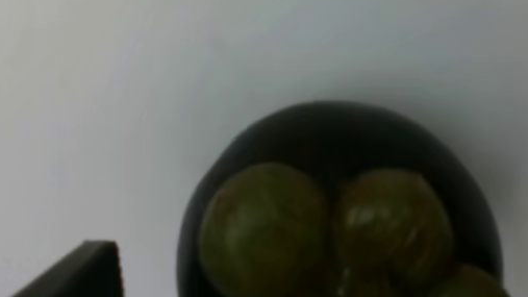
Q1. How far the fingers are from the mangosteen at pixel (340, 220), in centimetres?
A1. 2.0

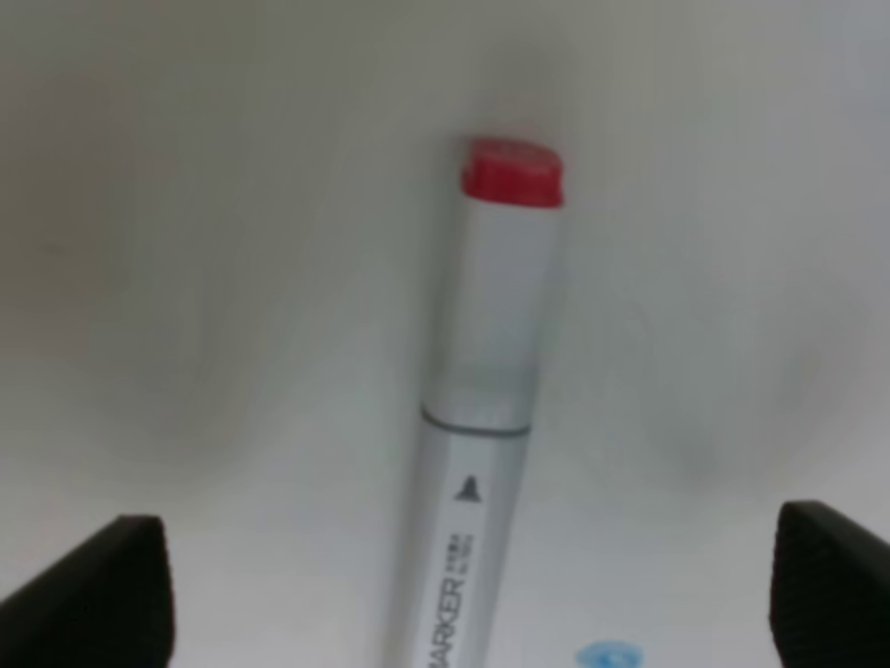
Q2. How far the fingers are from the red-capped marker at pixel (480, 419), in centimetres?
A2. 2.0

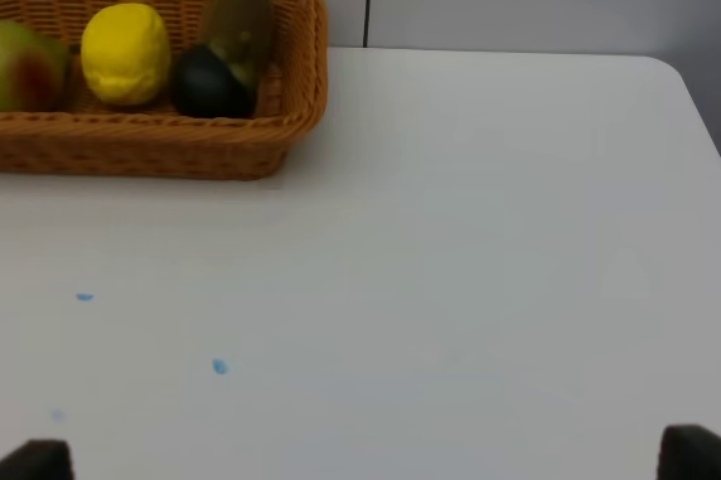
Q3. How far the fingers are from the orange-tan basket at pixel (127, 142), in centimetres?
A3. 42.7

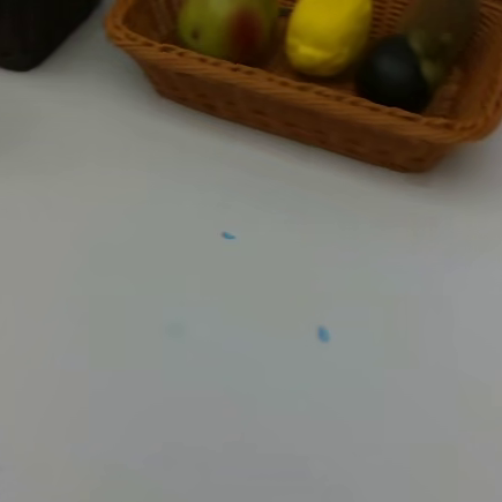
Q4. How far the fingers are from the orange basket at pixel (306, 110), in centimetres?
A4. 40.9

